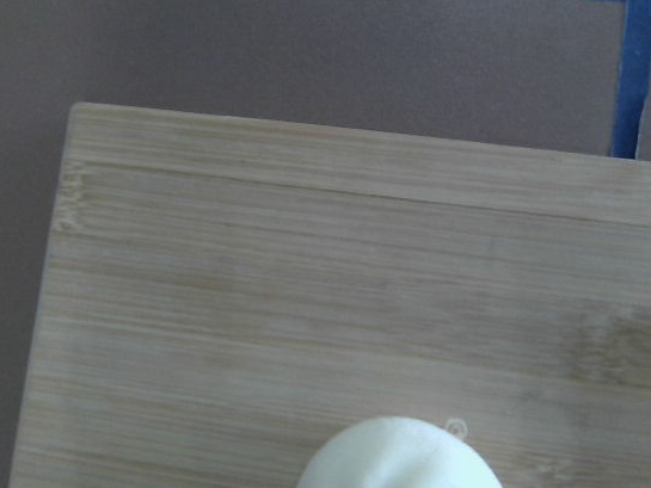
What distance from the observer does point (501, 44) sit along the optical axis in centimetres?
18.1

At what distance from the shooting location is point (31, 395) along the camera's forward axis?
0.563ft

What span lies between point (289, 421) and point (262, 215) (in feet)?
0.21

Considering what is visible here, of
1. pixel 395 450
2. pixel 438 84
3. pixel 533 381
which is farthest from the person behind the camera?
pixel 438 84

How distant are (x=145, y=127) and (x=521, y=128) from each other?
12.0 cm

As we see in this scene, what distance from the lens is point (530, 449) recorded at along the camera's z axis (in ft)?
0.52

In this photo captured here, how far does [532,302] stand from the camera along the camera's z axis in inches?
6.32

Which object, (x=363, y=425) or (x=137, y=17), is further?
(x=137, y=17)

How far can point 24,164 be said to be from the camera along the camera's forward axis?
0.19 metres

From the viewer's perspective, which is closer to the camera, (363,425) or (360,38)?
(363,425)

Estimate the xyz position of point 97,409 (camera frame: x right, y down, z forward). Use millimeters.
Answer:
(-70, 51, 170)

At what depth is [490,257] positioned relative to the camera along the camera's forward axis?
0.534ft

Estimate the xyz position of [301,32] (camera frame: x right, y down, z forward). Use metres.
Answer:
(-0.008, -0.072, 0.187)

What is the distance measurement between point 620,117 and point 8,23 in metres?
0.21

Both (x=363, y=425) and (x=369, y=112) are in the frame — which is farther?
(x=369, y=112)

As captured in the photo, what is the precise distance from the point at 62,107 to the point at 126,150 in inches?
1.48

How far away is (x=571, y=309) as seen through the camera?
0.16 meters

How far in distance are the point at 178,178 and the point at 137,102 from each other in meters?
0.04

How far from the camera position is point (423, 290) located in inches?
6.45

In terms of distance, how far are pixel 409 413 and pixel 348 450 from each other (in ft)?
0.09

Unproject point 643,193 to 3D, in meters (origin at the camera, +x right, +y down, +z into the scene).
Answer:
(0.093, -0.015, 0.160)

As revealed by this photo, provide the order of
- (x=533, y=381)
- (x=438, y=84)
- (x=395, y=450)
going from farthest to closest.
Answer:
(x=438, y=84)
(x=533, y=381)
(x=395, y=450)

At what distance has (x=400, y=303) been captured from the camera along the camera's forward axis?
6.46 inches
